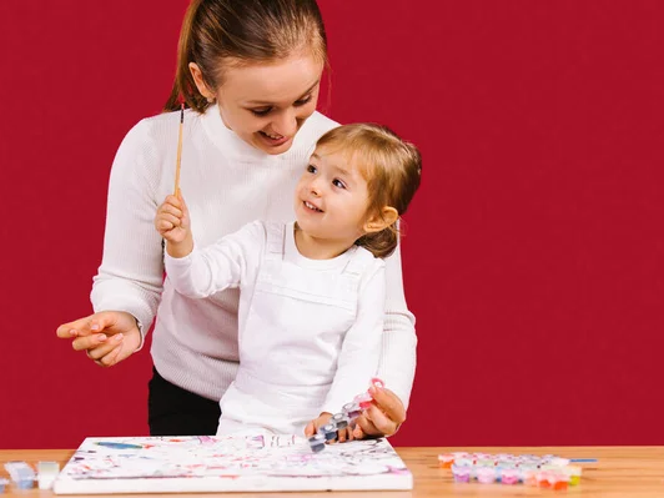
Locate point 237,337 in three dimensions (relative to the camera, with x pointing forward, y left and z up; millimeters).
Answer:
(4682, 219, -206)

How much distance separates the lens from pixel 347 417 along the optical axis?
3.95 metres

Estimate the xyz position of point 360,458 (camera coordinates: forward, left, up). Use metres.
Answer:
(3.75, -0.05, -0.39)

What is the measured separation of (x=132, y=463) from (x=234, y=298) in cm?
99

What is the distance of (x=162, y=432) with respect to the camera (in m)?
4.81

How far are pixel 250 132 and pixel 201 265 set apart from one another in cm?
35

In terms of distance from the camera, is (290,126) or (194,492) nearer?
(194,492)

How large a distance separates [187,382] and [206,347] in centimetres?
11

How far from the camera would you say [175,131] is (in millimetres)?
4641

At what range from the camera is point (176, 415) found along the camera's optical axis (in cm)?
481

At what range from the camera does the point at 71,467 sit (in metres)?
3.63

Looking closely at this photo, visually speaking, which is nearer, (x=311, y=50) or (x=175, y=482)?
(x=175, y=482)

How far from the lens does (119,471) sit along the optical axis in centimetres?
359

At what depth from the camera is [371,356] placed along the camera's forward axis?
422 cm

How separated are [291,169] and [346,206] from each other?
1.35ft

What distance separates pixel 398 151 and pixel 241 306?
48 cm

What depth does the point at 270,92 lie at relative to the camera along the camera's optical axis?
4188 millimetres

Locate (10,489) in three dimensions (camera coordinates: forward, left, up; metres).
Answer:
(3.61, 0.58, -0.43)

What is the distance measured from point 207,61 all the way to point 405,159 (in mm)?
473

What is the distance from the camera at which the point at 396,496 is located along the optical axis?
3.52m
